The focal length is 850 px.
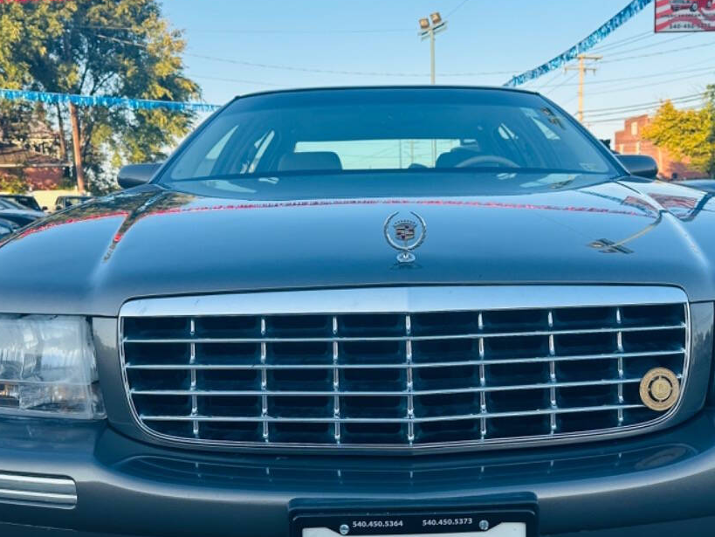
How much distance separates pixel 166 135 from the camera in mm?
35970

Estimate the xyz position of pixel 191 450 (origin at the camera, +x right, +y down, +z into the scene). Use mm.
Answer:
(-308, 340, 1608)

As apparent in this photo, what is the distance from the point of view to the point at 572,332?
1551mm

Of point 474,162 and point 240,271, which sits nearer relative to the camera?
point 240,271

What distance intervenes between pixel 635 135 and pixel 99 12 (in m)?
46.2

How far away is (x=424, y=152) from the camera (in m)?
2.90

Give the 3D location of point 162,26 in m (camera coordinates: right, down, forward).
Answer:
(-8.28, -10.32, 36.79)

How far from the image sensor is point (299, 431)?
159 centimetres

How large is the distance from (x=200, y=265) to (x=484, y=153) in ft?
4.99

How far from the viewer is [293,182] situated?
2.48 meters

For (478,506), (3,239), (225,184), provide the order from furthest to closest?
(225,184), (3,239), (478,506)

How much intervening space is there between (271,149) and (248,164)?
0.10m

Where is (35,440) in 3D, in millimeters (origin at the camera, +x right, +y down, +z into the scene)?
(-596, 319, 1613)

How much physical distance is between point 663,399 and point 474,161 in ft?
4.66

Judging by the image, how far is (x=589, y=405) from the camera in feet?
5.19

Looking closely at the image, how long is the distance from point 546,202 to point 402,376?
741 mm

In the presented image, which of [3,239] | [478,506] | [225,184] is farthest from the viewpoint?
[225,184]

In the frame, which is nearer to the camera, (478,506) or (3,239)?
(478,506)

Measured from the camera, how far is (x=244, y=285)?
158 cm

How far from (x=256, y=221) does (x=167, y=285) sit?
35cm

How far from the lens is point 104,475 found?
1.53m

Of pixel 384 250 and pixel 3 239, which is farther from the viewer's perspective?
pixel 3 239

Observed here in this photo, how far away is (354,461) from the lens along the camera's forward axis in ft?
5.06
